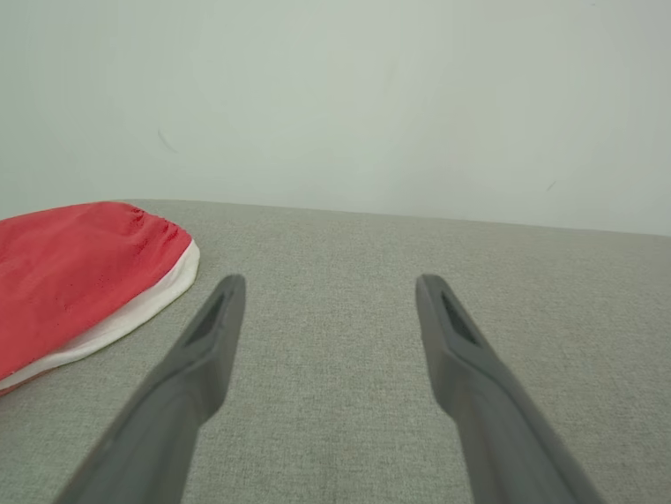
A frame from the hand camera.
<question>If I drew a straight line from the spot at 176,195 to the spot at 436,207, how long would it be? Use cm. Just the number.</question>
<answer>38</answer>
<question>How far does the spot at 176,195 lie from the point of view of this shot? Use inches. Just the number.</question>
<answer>25</answer>
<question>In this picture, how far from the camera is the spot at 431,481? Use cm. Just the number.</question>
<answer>21</answer>
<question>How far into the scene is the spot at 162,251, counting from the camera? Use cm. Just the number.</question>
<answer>32</answer>
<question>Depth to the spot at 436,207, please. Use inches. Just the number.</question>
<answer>25</answer>
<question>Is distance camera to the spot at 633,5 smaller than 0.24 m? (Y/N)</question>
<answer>N</answer>
